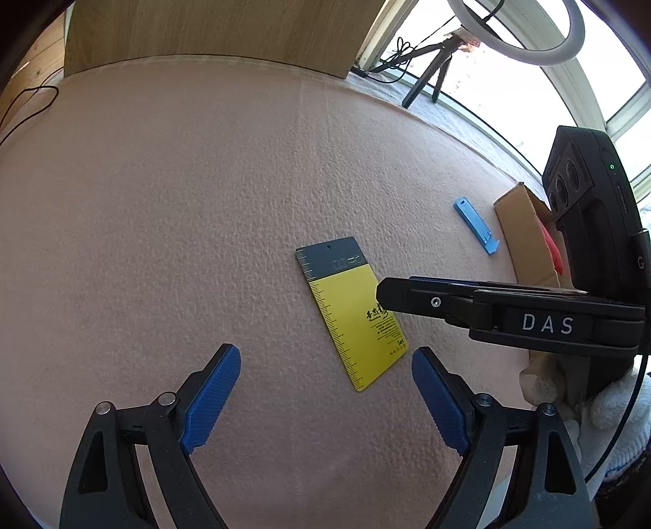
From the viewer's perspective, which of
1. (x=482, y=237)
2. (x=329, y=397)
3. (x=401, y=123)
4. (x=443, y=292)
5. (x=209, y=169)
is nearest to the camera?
(x=443, y=292)

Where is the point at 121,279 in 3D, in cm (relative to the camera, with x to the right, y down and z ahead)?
(-12.3, 0.1, 11.3)

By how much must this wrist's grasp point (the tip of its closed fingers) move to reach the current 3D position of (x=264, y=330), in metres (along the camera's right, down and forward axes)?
(-0.035, -0.005, 0.006)

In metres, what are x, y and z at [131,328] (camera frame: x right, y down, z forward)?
(-0.110, 0.028, 0.107)

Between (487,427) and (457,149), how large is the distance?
0.44m

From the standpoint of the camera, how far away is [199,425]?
0.216 feet

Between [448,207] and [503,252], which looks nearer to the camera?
[448,207]

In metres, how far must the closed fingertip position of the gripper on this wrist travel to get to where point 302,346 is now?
0.02

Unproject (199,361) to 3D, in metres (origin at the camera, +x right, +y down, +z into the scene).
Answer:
(-0.068, 0.045, 0.117)

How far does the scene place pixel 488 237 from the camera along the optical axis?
265 mm

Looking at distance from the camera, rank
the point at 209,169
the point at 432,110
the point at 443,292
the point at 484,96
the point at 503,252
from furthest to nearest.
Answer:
1. the point at 484,96
2. the point at 432,110
3. the point at 503,252
4. the point at 209,169
5. the point at 443,292

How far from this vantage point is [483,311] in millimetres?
80

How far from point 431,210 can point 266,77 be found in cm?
26.9

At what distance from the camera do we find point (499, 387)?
0.618 feet

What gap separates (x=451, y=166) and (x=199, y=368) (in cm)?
38.1

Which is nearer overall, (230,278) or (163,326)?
(163,326)

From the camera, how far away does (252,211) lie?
16.3 centimetres

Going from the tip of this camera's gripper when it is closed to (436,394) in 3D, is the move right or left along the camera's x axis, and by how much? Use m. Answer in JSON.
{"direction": "right", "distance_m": 0.042}

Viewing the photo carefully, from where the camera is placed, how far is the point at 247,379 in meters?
0.12

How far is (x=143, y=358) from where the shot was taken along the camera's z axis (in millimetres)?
104

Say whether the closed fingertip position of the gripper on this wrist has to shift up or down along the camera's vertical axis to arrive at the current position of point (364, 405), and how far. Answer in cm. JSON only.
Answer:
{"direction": "down", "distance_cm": 4.4}

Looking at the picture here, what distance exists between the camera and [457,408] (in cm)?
6.6

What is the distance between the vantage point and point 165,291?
12.3cm

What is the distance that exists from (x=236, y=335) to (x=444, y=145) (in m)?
0.40

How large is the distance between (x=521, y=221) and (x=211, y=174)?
0.37 m

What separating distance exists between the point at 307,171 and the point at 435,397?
186 mm

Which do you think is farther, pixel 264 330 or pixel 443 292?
pixel 264 330
